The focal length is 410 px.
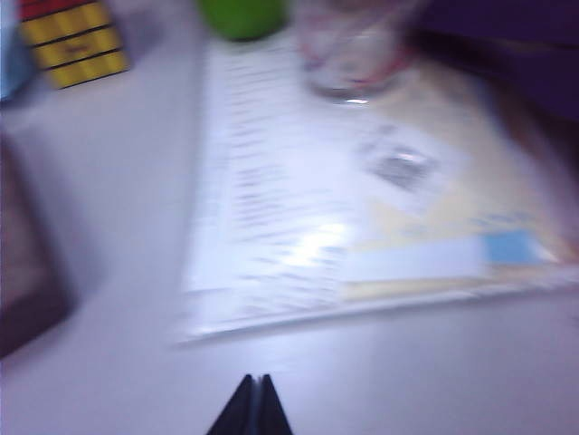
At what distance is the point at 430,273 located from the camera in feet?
0.68

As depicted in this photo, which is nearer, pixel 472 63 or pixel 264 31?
pixel 472 63

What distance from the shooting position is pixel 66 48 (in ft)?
0.99

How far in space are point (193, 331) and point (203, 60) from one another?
21.9cm

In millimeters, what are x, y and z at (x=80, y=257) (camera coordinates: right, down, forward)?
(-121, 24, 234)

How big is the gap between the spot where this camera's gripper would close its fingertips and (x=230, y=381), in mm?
104

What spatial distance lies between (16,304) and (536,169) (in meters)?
0.28

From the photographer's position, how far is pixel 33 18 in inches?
11.03

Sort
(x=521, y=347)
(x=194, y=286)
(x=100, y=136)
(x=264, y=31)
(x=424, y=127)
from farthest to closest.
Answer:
(x=264, y=31) > (x=100, y=136) > (x=424, y=127) > (x=194, y=286) > (x=521, y=347)

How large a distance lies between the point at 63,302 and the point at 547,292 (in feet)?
0.79

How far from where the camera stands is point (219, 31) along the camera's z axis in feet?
1.06

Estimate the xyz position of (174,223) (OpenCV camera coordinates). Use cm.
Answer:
(-7.1, 0.4, 24.2)

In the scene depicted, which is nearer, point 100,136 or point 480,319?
point 480,319

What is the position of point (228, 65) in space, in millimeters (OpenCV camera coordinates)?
(-51, -115, 317)

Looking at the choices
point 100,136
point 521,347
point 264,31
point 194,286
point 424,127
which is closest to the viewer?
point 521,347

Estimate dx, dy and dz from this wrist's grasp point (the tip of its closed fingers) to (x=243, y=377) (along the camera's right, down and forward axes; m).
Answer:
(-0.015, 0.037, 0.095)

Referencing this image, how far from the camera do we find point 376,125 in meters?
0.26

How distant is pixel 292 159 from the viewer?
25.3cm

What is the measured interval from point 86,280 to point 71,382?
5.4 centimetres

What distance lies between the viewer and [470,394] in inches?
7.04

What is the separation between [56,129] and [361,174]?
219 mm

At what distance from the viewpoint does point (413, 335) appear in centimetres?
19.4

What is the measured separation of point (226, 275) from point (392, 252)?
0.09 m

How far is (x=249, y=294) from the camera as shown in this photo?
0.21m

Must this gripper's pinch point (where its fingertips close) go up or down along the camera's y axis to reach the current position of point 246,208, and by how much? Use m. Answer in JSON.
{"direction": "up", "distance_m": 0.041}

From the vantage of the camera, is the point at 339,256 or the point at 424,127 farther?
the point at 424,127

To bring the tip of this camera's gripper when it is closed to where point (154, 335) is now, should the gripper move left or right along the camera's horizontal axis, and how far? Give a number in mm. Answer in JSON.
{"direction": "left", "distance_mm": 61}
